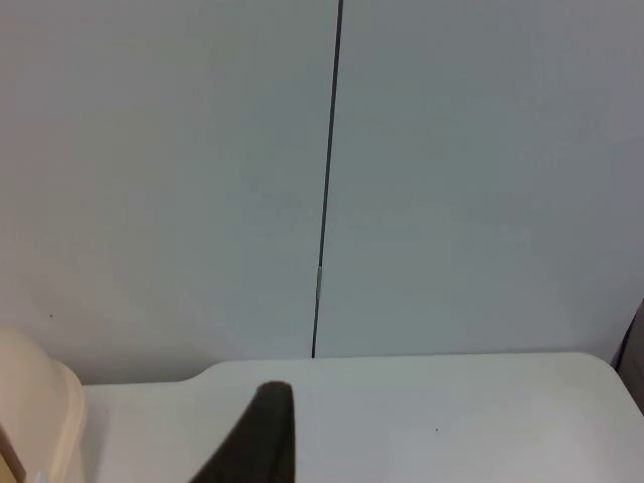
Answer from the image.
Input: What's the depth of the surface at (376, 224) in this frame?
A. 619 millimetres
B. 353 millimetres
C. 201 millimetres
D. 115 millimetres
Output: A
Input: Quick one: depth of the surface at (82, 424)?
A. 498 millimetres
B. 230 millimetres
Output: A
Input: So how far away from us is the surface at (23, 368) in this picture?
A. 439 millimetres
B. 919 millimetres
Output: A
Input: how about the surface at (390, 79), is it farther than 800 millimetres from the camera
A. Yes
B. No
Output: B
